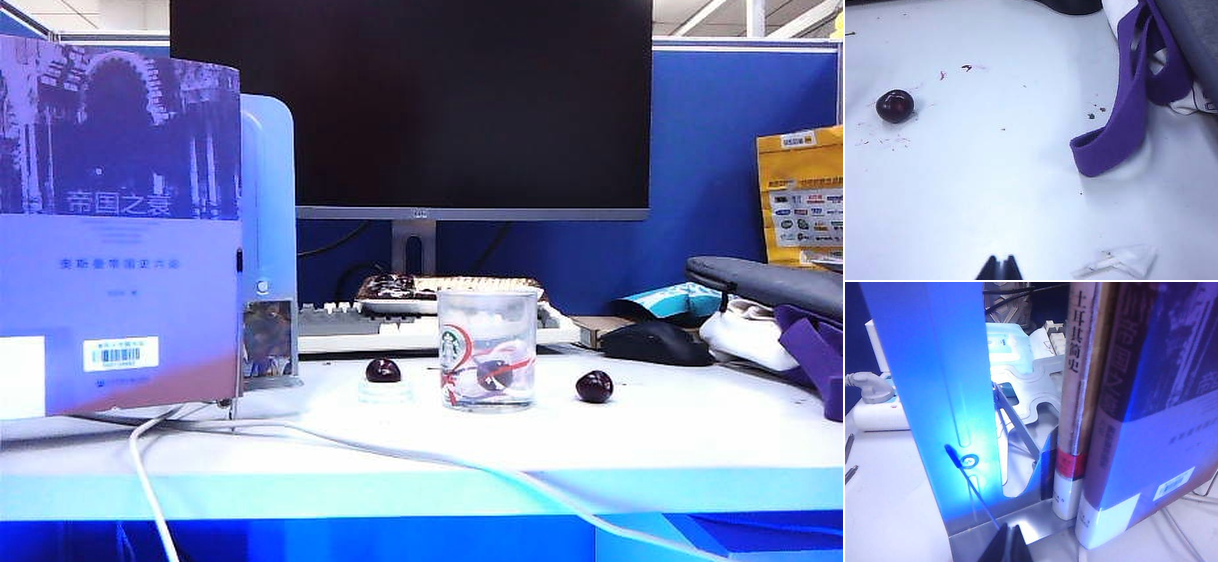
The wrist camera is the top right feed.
Query: How distant is the purple strap at (x=1128, y=102) from the gripper fingertips?
a) 7.2 inches b) 3.3 inches
Result: a)
